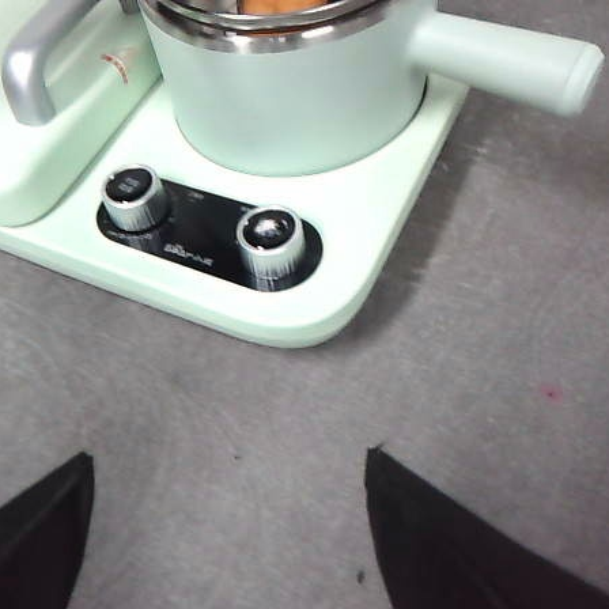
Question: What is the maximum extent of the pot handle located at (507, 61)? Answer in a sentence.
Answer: The estimated length of the pot handle located at (507, 61) is 0.083 metres.

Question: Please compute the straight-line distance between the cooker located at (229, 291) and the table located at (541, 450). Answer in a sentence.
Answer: Measured in 3D, the distance from the cooker located at (229, 291) to the table located at (541, 450) is 0.170 metres.

